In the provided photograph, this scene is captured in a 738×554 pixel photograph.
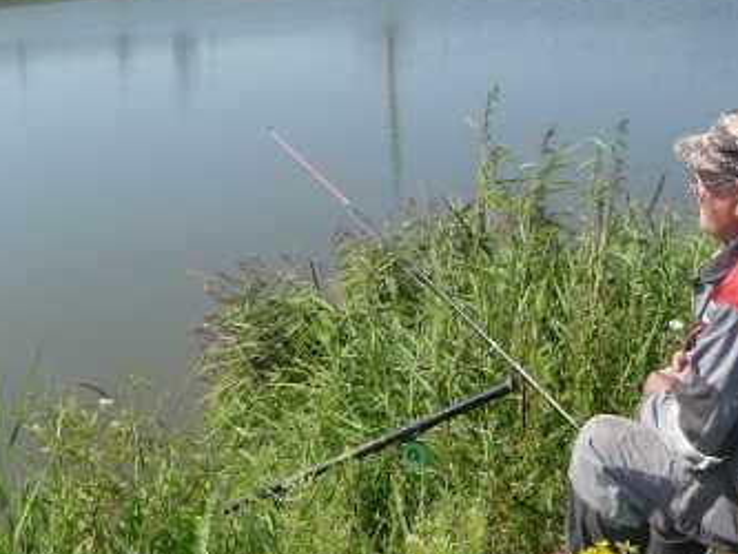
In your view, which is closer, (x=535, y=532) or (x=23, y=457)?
(x=535, y=532)

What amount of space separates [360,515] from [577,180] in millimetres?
2131

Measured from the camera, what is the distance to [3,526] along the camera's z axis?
385 cm

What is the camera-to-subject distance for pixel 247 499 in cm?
348

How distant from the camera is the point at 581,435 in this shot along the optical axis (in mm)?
3039

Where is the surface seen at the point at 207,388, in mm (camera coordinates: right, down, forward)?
(-578, 400, 5692)

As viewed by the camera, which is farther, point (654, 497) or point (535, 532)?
point (535, 532)

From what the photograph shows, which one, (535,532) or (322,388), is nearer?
(535,532)

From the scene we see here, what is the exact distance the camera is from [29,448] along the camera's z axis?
16.4ft

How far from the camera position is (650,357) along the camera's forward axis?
4.20 meters

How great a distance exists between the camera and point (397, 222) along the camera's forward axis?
252 inches

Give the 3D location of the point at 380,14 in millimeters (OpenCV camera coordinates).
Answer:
(121, -2851, 17488)

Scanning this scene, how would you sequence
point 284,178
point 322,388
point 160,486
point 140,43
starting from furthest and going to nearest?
point 140,43, point 284,178, point 322,388, point 160,486

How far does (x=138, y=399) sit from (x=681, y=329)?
2386 millimetres

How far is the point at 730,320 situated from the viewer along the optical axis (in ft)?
9.00

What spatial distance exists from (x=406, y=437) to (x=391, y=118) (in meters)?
6.64

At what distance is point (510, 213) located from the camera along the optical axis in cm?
487

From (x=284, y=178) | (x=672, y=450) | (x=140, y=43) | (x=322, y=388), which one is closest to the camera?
(x=672, y=450)

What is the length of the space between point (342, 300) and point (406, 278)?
0.25 meters

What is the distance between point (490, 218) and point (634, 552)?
2265 millimetres

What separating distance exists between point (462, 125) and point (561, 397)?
5.77m

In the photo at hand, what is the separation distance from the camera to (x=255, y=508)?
11.7 ft

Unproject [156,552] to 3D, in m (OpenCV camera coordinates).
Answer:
(-0.44, 0.57, 3.29)
